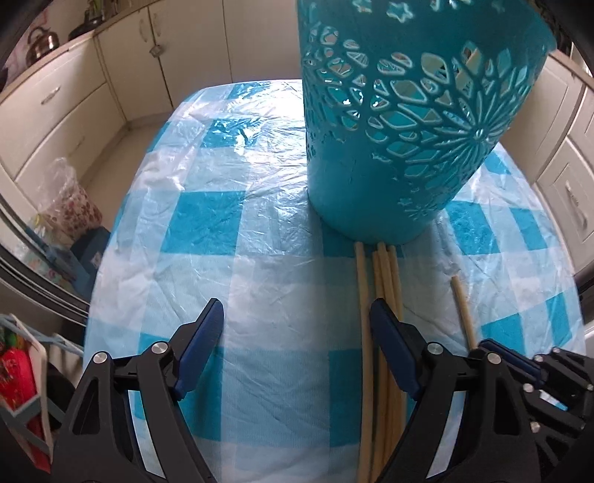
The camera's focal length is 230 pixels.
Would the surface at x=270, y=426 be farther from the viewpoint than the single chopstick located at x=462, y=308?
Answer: no
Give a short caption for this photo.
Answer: Gripper near wooden sticks and a basket
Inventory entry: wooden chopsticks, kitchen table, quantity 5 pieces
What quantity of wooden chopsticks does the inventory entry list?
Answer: The entry lists 5 pieces.
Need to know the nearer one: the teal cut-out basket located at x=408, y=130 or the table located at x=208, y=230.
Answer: the teal cut-out basket
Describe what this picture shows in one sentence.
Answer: A gripper reaches over a table with a blue and white checked plastic cover, where thin wooden sticks lie near a teal cut-out basket in a kitchen.
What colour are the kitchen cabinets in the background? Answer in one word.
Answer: White
